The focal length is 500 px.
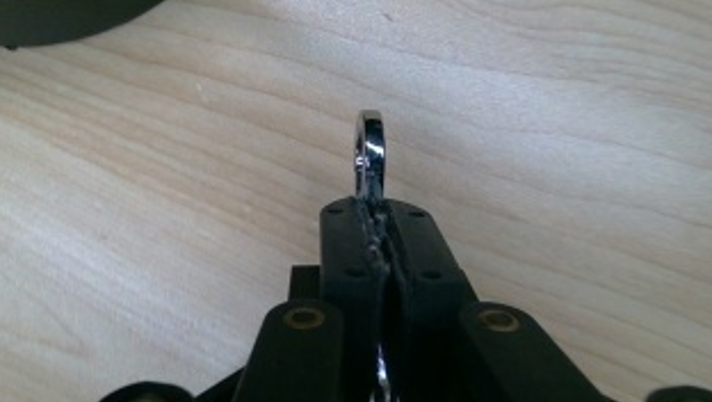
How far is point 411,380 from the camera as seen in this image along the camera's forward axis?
78mm

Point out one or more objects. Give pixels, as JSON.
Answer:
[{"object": "chrome wrench", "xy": [370, 161]}]

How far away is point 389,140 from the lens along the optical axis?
141 mm

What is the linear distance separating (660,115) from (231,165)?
121mm

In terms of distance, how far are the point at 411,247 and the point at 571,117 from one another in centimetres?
8.2

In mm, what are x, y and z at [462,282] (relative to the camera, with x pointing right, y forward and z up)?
(16, 78, -13)

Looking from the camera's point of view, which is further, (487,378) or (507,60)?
(507,60)

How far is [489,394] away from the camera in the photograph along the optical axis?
6.2cm

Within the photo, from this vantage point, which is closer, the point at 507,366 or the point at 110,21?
the point at 507,366

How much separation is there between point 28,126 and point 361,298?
0.120m

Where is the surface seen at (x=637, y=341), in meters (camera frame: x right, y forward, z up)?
(0.078, 0.140, -0.039)

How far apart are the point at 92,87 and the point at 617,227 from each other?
0.505 ft

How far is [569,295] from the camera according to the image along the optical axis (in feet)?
0.459

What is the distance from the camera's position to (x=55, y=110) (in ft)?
0.459

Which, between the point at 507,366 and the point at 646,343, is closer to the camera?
the point at 507,366

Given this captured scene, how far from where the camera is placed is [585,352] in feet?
0.457

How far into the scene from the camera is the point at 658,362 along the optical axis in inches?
5.49

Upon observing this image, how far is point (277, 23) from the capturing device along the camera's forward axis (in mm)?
142
